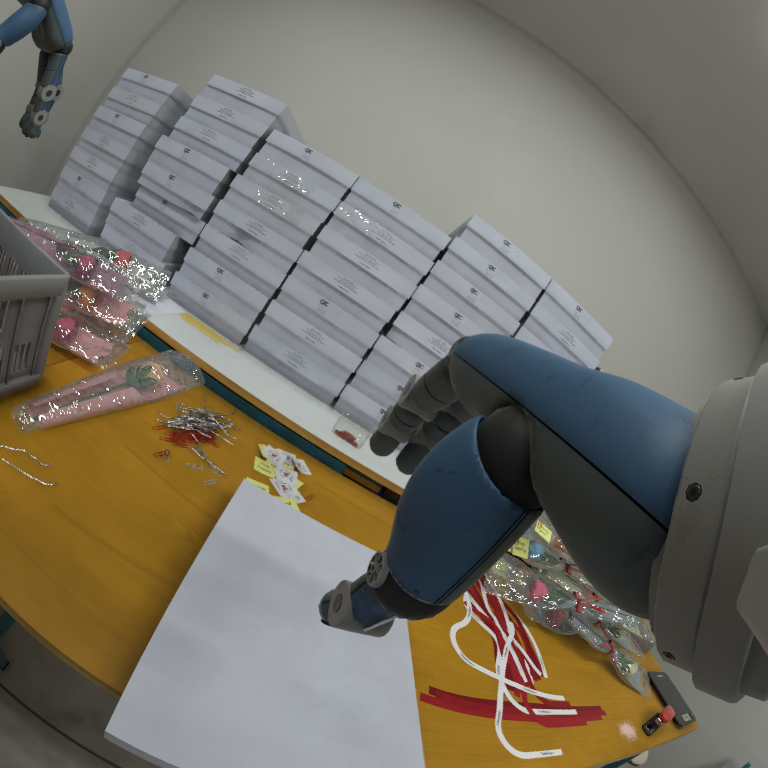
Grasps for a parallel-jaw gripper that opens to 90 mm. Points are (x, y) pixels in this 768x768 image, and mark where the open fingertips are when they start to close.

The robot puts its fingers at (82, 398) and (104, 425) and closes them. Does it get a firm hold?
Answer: Yes

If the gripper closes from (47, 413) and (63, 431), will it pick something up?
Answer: No

